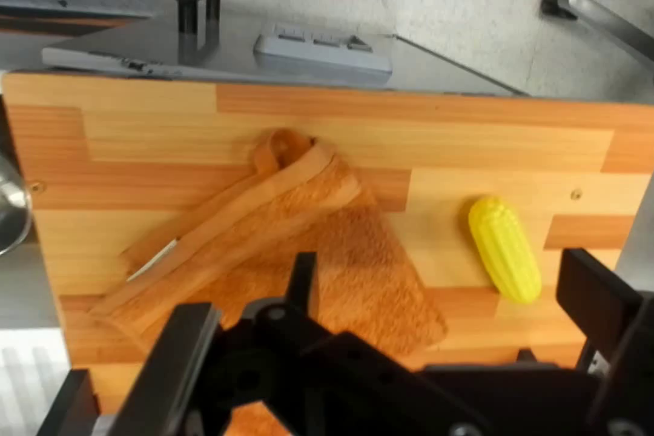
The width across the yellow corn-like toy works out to 3.3 centimeters.
